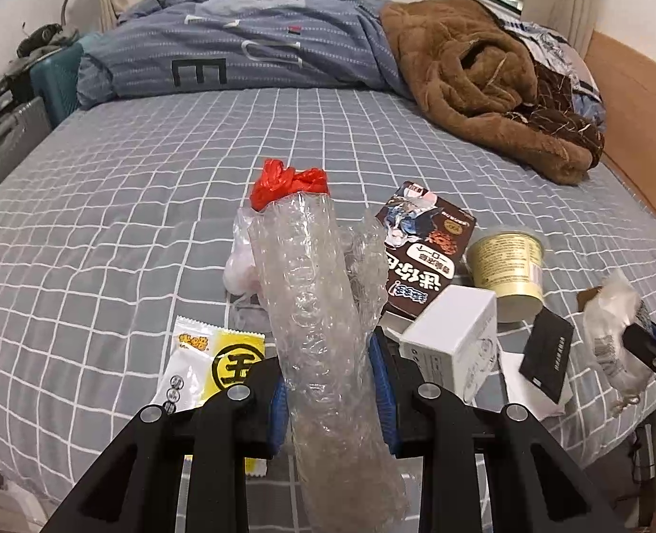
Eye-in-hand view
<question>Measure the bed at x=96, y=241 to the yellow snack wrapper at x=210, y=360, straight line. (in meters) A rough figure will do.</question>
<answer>around 0.23 m</answer>
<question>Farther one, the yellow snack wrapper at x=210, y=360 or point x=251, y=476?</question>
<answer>the yellow snack wrapper at x=210, y=360</answer>
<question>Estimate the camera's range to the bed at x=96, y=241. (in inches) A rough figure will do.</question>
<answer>around 11 in</answer>
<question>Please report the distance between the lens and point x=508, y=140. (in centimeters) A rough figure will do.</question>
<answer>around 50 cm</answer>
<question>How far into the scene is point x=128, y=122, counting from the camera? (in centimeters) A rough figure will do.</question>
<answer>around 51 cm</answer>
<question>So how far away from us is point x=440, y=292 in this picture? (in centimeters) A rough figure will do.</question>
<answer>around 22 cm</answer>
